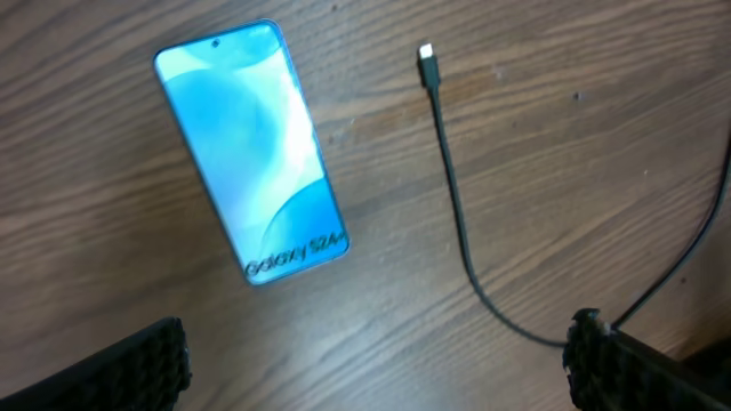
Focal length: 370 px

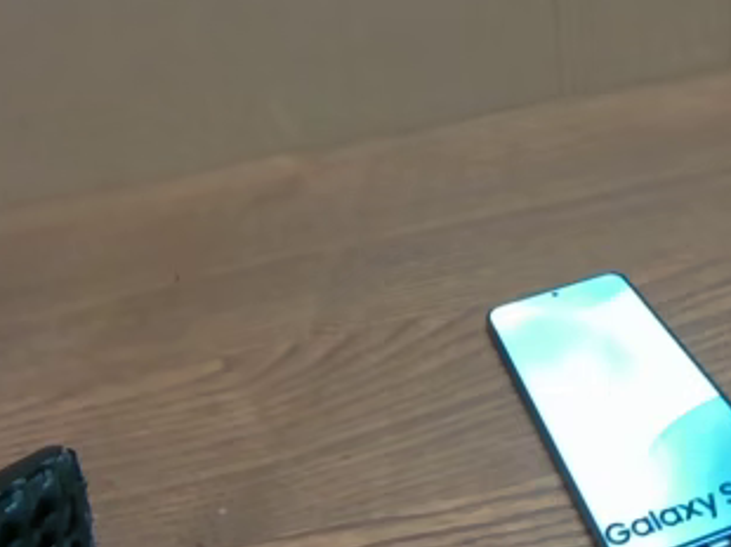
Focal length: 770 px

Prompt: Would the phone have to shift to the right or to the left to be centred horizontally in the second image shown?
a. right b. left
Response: b

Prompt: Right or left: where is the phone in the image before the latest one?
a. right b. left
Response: b

